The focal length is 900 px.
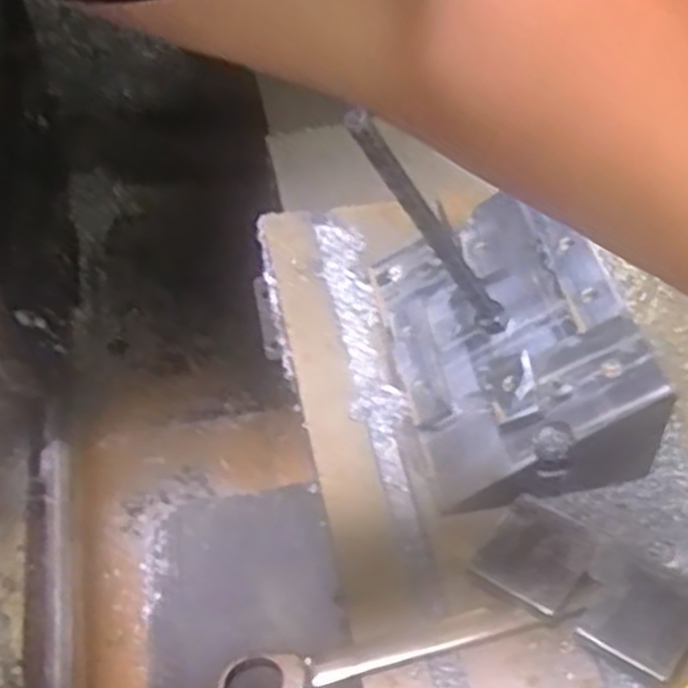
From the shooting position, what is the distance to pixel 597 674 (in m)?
0.547

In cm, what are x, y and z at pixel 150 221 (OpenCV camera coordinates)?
(-32.5, -20.1, 166.9)

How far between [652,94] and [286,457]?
976 mm

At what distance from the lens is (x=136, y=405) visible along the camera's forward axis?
1334 mm

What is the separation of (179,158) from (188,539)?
0.812m

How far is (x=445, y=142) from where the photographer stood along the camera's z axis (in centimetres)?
35.1

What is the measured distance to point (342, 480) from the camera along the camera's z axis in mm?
676

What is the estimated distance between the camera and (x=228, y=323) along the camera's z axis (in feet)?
4.793

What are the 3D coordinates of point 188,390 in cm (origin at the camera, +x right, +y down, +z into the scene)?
(-22.2, 7.4, 136.4)

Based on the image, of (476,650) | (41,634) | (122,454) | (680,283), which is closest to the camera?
(680,283)

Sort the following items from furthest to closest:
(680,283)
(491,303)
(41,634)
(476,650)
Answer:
1. (41,634)
2. (491,303)
3. (476,650)
4. (680,283)

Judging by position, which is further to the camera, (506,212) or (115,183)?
(115,183)

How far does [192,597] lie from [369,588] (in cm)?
37.3

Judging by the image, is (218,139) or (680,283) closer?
(680,283)

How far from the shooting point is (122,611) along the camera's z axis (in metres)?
1.084

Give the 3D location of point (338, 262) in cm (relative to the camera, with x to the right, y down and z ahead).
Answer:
(-0.3, -7.1, 84.6)

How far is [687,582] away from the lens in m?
0.564

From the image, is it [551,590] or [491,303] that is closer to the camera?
[551,590]

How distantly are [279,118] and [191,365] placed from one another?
447 millimetres

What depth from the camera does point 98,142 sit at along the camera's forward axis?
1.645 meters

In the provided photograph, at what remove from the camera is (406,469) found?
2.224 ft

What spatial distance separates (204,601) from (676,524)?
50.7 cm

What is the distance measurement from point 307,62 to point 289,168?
792mm
